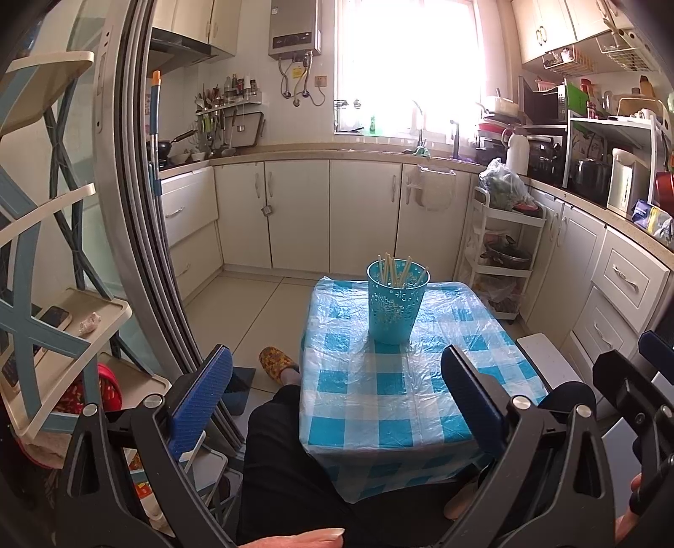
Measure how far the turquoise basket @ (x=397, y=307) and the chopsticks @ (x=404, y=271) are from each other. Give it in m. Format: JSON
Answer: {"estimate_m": 0.104}
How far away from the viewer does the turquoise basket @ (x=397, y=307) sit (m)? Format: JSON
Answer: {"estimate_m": 0.489}
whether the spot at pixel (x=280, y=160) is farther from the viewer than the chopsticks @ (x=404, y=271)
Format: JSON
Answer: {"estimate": true}
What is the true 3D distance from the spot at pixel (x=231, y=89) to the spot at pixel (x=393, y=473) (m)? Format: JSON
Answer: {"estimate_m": 2.205}
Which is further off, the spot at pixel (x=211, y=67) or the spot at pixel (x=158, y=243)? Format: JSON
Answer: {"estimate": "spot at pixel (x=211, y=67)"}
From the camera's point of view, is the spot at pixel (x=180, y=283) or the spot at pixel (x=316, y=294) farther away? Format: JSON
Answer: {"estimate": "spot at pixel (x=180, y=283)"}
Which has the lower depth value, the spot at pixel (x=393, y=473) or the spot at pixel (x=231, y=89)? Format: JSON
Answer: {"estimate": "spot at pixel (x=393, y=473)"}
